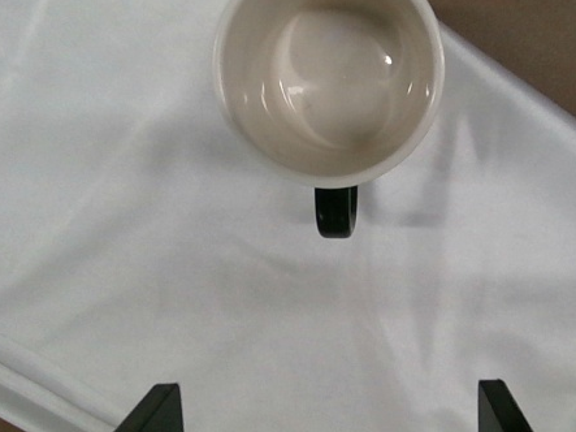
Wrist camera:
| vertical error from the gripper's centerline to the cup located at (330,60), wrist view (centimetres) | 12.6 up |
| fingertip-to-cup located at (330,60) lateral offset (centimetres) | 0.7 to the left |
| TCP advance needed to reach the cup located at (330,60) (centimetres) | 13.4 |
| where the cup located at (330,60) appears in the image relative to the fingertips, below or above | above |
